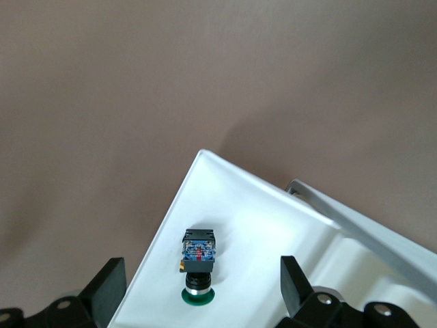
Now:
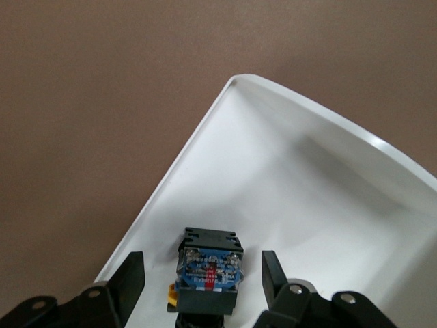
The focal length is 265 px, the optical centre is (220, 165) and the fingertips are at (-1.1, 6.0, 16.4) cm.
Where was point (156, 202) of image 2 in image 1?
[170, 218]
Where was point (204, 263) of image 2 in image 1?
[195, 247]
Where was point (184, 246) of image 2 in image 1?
[184, 240]
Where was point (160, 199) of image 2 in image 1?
[172, 216]
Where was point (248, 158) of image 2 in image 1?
[216, 191]
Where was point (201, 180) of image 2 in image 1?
[192, 204]
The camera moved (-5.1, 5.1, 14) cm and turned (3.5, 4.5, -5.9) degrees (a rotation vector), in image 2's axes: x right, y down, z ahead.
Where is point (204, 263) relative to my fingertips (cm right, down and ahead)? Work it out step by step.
Same point in image 1: (195, 247)
Lens distortion: small
Without the rotation = (195, 247) rotated by (-3.5, -4.5, 5.9) degrees = (164, 262)
Disparity in x = 164 - 204 = -40 px
Pixels from centre = 164 - 220 = -56 px
Depth = (focal length * move right - pixels from centre * move ahead) / disparity = (265 * (-5.1) - (-56) * 14) / (-40) = (-1351.5 - (-784)) / (-40) = -567.5 / (-40) = 14.2 cm
Right of the camera = (x - centre x) * depth / focal length = (204 - 220) * 14.2 / 265 = -0.9 cm
Down from the camera = (y - centre y) * depth / focal length = (263 - 165) * 14.2 / 265 = 5.3 cm
Offset = (right, down, depth) - fingertips = (-0.9, 5.3, 14.2) - (-1.1, 6.0, 16.4) = (0.2, -0.7, -2.2) cm
Is that point where the fingertips would close? yes
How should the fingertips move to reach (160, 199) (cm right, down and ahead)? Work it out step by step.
Same point in image 1: (172, 216)
Lens distortion: small
Without the rotation = (172, 216) rotated by (-3.5, -4.5, 5.9) degrees = (143, 228)
Disparity in y = 228 - 199 = 29 px
Pixels from centre = 228 - 165 = 63 px
Depth = (focal length * move down - pixels from centre * move ahead) / disparity = (265 * 5.1 - 63 * 14) / 29 = (1351.5 - 882) / 29 = 469.5 / 29 = 16.2 cm
Right of the camera = (x - centre x) * depth / focal length = (160 - 220) * 16.2 / 265 = -3.7 cm
Down from the camera = (y - centre y) * depth / focal length = (199 - 165) * 16.2 / 265 = 2.1 cm
Offset = (right, down, depth) - fingertips = (-3.7, 2.1, 16.2) - (-1.1, 6.0, 16.4) = (-2.6, -3.9, -0.2) cm
Is that point where the fingertips would close? no
